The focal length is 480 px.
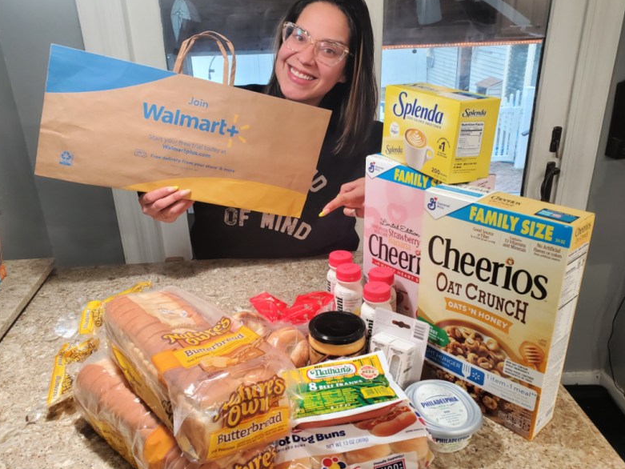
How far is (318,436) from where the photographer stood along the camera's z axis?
58 cm

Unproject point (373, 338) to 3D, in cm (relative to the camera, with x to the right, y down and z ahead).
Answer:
(9, 16, 72)

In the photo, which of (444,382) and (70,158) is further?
(70,158)

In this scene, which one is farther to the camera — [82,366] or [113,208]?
[113,208]

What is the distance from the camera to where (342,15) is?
1171 mm

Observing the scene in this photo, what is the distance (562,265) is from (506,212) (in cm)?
9

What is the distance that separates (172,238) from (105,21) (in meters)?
0.60

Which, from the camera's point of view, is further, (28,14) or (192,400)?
(28,14)

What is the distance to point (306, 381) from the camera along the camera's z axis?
64 cm

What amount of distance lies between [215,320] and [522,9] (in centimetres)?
131

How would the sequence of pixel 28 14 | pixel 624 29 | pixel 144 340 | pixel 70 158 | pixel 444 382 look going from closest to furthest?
pixel 144 340 < pixel 444 382 < pixel 70 158 < pixel 28 14 < pixel 624 29

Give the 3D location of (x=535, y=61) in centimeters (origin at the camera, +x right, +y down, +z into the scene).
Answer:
(69, -53, 150)

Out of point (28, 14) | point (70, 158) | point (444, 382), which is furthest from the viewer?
point (28, 14)

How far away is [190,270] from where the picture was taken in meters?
1.19

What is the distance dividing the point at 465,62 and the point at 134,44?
3.10 feet

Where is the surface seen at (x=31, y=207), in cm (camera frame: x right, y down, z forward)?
(-78, -7, 133)

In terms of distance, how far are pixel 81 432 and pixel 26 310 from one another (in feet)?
1.45

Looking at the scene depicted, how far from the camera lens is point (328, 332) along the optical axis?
2.33 ft

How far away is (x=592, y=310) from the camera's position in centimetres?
184

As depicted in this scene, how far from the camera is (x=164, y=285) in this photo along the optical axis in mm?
1123

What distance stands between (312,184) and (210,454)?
2.87 ft

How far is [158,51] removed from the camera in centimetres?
125

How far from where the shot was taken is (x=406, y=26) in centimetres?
138
